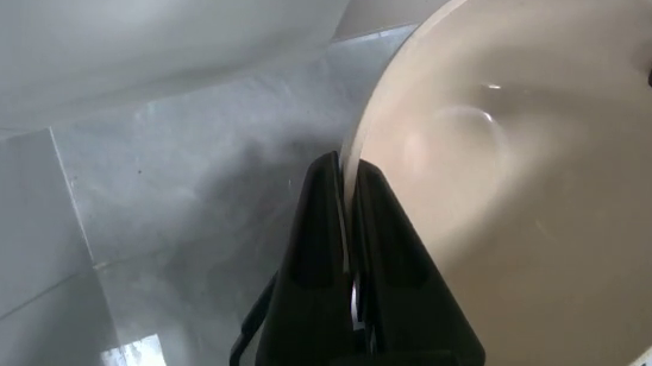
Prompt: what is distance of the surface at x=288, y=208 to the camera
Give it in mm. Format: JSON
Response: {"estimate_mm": 650}

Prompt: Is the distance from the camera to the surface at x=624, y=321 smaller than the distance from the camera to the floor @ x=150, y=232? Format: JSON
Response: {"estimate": true}

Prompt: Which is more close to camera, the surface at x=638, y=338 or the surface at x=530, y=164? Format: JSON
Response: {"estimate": "surface at x=638, y=338"}

